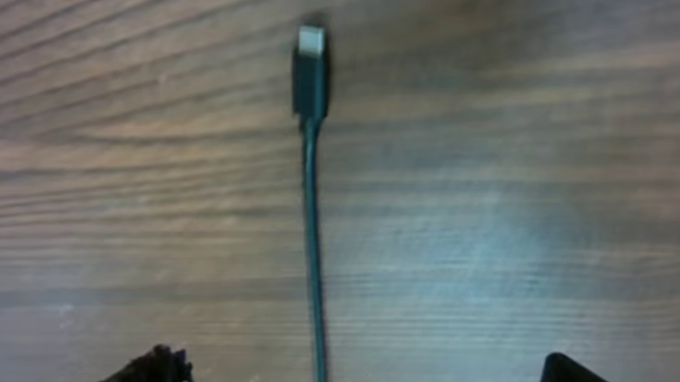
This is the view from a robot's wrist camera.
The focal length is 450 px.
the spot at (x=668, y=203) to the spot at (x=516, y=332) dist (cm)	7
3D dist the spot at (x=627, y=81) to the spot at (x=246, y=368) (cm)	20
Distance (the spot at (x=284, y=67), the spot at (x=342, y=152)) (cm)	3
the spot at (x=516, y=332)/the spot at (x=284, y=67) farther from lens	spot at (x=516, y=332)
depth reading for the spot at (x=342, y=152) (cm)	15
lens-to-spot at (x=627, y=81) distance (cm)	12
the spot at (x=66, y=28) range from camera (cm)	15
